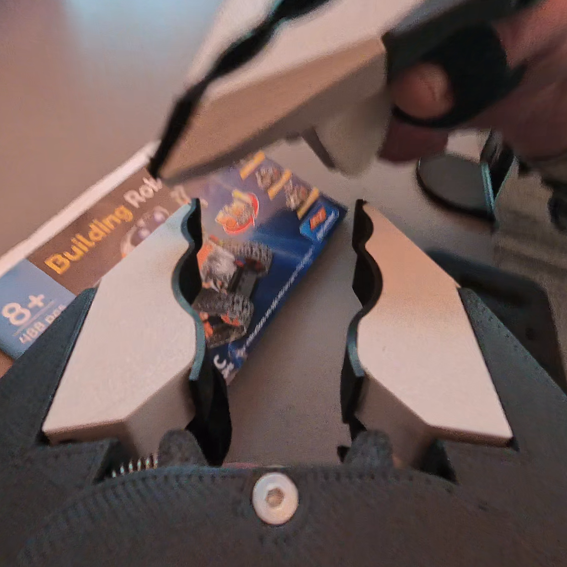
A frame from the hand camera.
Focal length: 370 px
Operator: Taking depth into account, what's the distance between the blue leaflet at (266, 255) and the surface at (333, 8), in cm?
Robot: 15.3 cm
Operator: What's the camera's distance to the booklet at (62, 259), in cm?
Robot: 19.7 cm
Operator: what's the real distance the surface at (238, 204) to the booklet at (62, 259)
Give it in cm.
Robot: 10.7 cm
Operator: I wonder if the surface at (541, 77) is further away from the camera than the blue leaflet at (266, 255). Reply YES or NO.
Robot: NO
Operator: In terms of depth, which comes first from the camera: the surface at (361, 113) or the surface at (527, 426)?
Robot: the surface at (527, 426)
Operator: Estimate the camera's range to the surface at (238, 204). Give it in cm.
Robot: 23.8 cm
